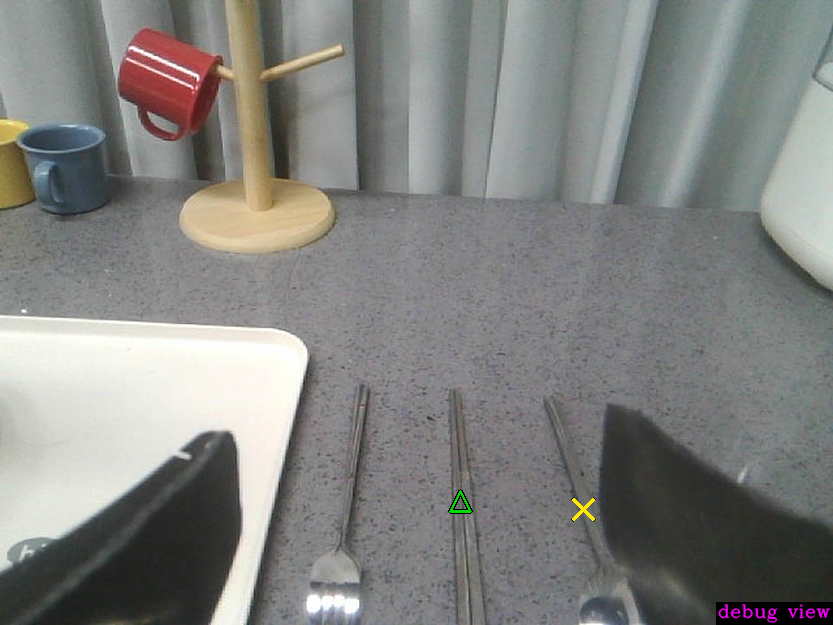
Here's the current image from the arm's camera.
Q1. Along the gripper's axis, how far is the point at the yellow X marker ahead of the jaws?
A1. 20.6 cm

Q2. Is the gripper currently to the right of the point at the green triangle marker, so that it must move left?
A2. no

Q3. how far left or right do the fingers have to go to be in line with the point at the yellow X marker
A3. right 9.4 cm

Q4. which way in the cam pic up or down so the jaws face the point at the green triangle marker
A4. down

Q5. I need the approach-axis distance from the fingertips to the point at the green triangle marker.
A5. 20.6 cm

